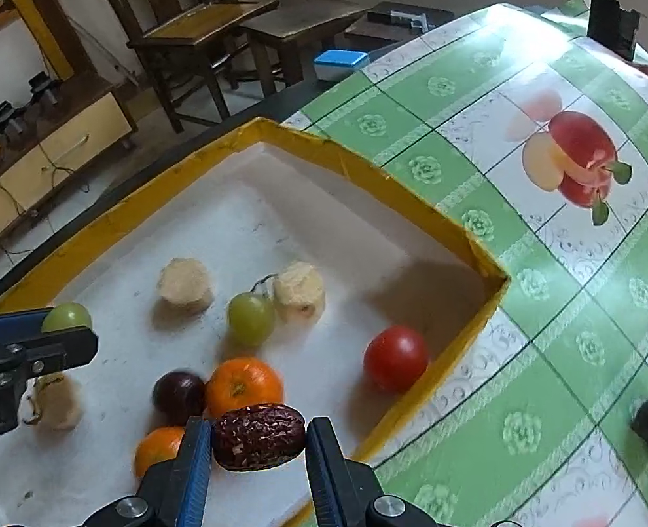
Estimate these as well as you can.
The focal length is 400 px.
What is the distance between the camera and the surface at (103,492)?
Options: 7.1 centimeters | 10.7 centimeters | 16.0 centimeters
16.0 centimeters
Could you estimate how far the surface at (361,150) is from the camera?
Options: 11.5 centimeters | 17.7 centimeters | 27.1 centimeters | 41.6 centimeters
27.1 centimeters
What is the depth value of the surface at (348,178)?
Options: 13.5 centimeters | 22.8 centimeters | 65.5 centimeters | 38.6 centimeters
22.8 centimeters
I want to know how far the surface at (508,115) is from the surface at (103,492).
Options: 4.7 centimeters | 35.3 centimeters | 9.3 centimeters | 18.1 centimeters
35.3 centimeters
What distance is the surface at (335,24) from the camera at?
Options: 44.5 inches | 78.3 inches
44.5 inches
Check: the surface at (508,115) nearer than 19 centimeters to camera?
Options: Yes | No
No
